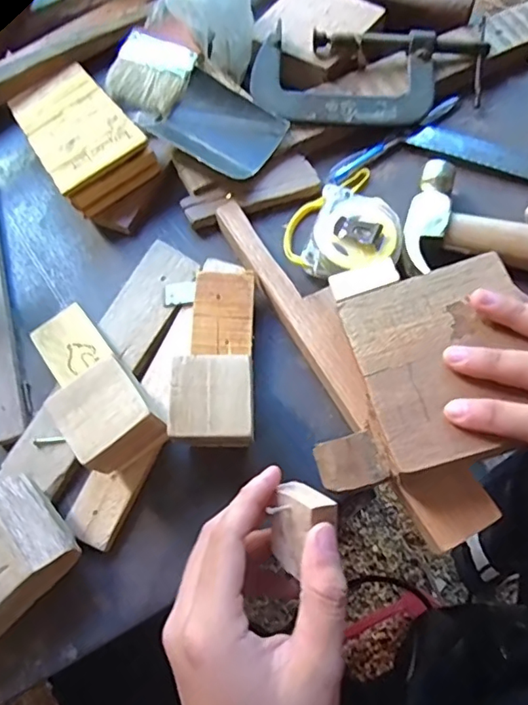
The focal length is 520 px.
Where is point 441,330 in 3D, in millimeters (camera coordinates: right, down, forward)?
(102, -13, 301)

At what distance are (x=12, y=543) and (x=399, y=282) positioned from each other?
0.268m

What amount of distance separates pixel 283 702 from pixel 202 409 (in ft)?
0.489

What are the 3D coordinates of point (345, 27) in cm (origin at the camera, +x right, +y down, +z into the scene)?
(6.9, -27.6, 44.6)

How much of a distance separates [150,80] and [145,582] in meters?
0.392

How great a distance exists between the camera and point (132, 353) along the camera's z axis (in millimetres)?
370

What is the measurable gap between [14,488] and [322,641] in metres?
0.195

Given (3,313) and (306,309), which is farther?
(3,313)

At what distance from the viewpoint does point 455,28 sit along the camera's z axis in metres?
0.457

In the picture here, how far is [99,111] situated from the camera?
0.426m

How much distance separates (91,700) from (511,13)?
711 millimetres

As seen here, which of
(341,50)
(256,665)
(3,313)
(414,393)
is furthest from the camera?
(341,50)

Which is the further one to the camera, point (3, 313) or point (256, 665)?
point (3, 313)

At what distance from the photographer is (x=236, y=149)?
42.4 centimetres

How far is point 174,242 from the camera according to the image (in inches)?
16.50

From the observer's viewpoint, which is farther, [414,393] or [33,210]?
[33,210]

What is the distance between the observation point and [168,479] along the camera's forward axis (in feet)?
1.123

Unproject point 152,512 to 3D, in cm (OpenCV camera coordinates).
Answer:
(-7.2, 10.3, 33.7)

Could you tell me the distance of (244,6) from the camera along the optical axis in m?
0.444

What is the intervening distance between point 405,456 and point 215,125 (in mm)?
309

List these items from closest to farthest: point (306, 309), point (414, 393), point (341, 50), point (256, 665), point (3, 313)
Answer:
point (256, 665)
point (414, 393)
point (306, 309)
point (3, 313)
point (341, 50)

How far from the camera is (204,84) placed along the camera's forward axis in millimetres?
439

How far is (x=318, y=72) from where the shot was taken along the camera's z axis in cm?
44.3
